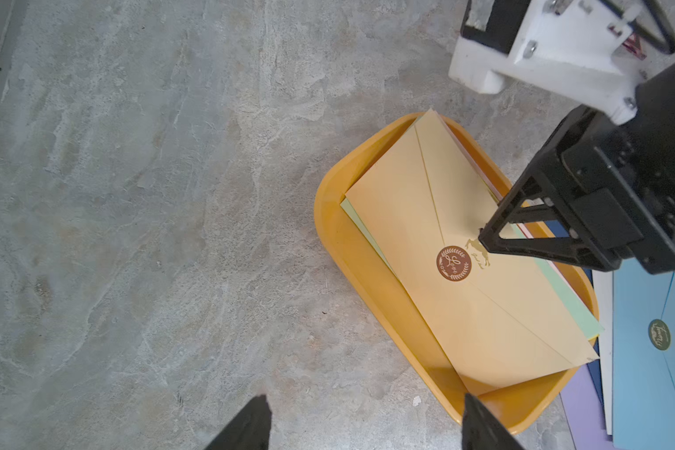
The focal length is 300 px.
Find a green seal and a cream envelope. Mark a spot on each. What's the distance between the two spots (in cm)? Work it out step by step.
Green seal: pixel (659, 332), depth ≈ 32.3 cm
Cream envelope: pixel (503, 327), depth ≈ 26.0 cm
Gap in the image plane ≈ 20.1 cm
Depth gap = 32.3 − 26.0 = 6.3 cm
Straight-line distance = √(gap in the image plane² + depth gap²) = √(20.1² + 6.3²) = 21.1 cm
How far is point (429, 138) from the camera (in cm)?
25.9
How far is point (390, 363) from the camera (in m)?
0.28
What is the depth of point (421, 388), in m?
0.28
